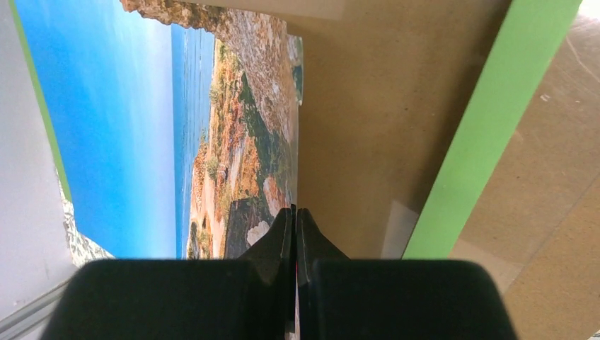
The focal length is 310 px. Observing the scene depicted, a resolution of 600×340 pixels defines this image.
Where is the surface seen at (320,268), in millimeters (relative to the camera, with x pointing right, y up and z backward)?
(2, -11, -34)

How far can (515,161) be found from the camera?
0.15 meters

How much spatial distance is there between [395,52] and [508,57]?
0.180ft

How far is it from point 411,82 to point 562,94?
0.210ft

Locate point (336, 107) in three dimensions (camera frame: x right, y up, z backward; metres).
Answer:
(0.021, 0.040, -0.185)

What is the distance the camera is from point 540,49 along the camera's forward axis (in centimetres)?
11.1

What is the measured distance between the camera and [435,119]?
160 millimetres

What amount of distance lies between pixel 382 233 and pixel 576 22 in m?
0.14

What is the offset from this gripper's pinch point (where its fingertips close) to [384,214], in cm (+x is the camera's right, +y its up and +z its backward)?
(5.5, -0.8, -4.6)

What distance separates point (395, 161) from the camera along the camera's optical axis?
7.05 inches

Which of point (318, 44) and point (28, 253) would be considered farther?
point (28, 253)

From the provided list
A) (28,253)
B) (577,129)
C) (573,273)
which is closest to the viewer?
(577,129)

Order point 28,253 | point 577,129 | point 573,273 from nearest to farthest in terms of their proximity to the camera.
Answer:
point 577,129, point 573,273, point 28,253

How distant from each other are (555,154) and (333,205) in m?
0.12

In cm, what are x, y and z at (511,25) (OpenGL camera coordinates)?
(7.8, 5.5, -11.2)

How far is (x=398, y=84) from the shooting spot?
16.3 cm

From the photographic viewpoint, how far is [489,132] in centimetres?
12.8

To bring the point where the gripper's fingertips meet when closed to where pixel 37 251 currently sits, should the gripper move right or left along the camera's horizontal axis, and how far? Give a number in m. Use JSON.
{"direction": "left", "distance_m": 0.416}

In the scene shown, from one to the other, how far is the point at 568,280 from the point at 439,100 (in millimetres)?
115

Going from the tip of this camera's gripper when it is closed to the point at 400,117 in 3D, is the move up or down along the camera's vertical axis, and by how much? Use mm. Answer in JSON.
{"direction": "up", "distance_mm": 50}

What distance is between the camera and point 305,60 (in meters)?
0.18

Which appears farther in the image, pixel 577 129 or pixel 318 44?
pixel 318 44

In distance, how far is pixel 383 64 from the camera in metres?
0.16

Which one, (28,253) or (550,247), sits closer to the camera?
(550,247)

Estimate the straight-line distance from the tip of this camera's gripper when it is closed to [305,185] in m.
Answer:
0.07

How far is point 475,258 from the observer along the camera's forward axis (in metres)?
0.18

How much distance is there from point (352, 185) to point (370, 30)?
0.09 meters
